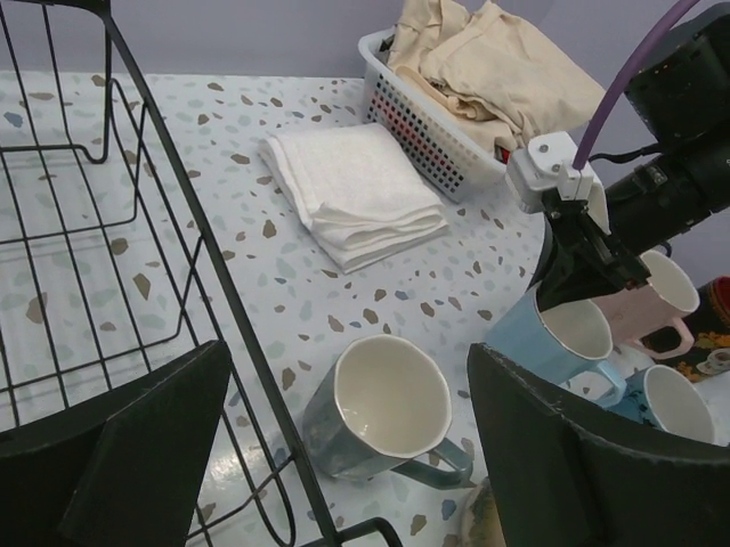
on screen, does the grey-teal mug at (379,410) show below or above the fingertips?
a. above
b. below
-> b
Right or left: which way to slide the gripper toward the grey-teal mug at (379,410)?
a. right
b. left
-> a
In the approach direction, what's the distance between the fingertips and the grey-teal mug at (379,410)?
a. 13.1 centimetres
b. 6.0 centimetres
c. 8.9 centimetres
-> b
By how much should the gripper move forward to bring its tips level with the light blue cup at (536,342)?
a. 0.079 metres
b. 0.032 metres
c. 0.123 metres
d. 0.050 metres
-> c
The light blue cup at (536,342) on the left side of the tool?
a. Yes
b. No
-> b
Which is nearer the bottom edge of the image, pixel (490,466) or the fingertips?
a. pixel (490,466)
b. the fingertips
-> a
